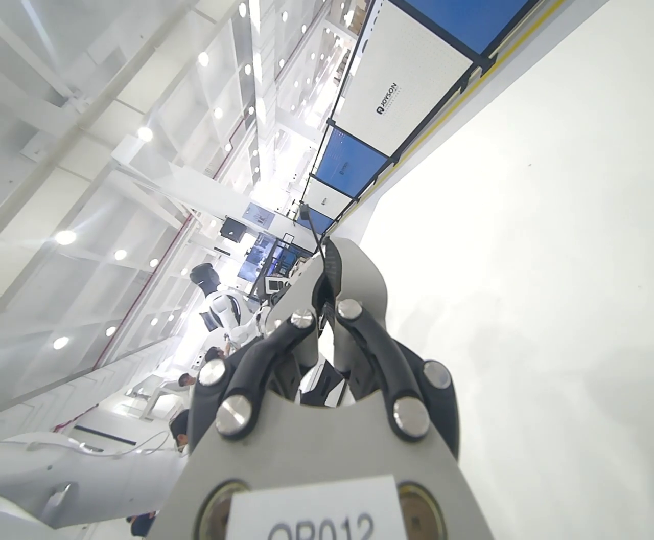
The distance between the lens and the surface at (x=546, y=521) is 14 cm.
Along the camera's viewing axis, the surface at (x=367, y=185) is 376 cm out.
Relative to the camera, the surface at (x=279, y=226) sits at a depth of 509 cm.
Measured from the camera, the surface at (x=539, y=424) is 17 cm away.
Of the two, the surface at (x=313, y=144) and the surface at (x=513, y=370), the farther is the surface at (x=313, y=144).
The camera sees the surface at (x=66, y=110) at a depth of 354 cm.
